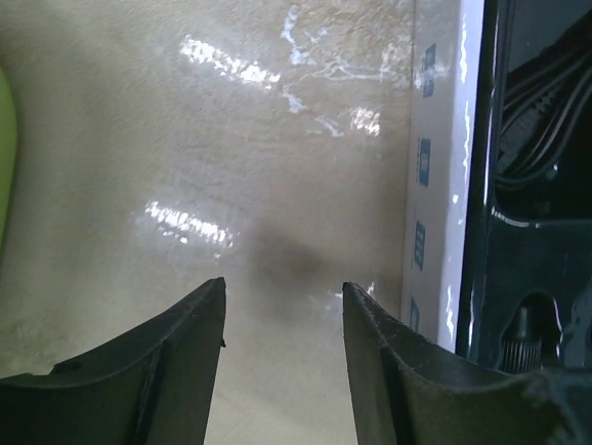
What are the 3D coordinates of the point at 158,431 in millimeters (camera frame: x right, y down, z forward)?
(-27, 41, 79)

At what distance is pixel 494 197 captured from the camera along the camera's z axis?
0.110 meters

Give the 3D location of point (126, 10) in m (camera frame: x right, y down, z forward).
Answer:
(-0.068, -0.084, 0.160)

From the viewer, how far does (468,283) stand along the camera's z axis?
11.3 centimetres

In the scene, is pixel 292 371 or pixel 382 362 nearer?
pixel 382 362

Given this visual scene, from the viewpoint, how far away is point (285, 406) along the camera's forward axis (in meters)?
0.194

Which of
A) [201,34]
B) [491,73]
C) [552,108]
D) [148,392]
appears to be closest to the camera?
[148,392]

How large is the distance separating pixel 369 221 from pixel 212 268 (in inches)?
2.87

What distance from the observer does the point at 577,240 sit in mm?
116

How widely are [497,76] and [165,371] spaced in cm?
10.7

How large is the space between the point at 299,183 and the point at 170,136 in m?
0.058

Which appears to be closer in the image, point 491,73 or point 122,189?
point 491,73

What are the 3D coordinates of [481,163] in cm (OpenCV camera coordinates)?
(5.0, -1.6, 10.5)

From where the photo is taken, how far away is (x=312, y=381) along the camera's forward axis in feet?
0.623

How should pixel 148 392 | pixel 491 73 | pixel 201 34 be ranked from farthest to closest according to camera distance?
1. pixel 201 34
2. pixel 491 73
3. pixel 148 392

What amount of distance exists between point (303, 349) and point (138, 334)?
105 millimetres

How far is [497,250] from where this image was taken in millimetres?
115

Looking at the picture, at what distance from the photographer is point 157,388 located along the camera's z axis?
3.08 inches

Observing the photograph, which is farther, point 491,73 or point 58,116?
point 58,116

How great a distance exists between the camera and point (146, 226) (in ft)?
0.585

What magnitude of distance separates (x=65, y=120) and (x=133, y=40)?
4.5 cm

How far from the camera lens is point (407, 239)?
16.7 cm

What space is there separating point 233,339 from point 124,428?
0.126m
